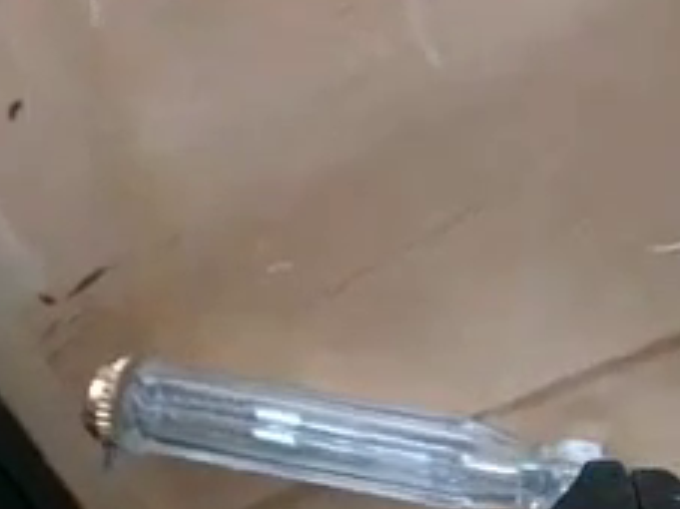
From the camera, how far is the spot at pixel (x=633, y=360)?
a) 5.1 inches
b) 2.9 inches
a)
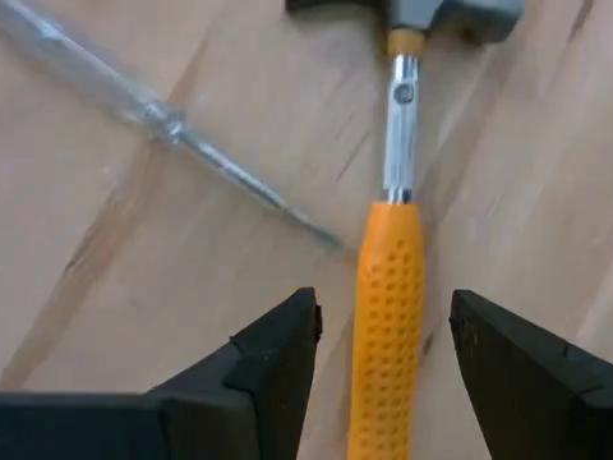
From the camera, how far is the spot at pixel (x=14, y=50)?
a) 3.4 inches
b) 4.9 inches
b)
